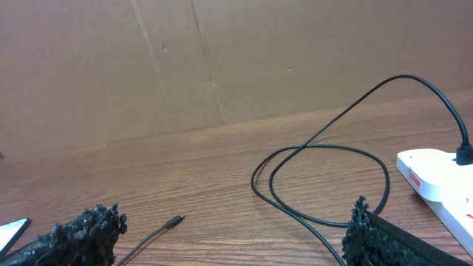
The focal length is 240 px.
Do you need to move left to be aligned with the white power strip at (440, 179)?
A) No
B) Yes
A

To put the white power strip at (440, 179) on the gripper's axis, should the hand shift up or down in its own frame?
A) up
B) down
B

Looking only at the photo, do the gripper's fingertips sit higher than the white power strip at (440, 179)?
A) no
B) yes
A

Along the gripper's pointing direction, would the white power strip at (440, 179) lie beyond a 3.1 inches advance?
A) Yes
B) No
A

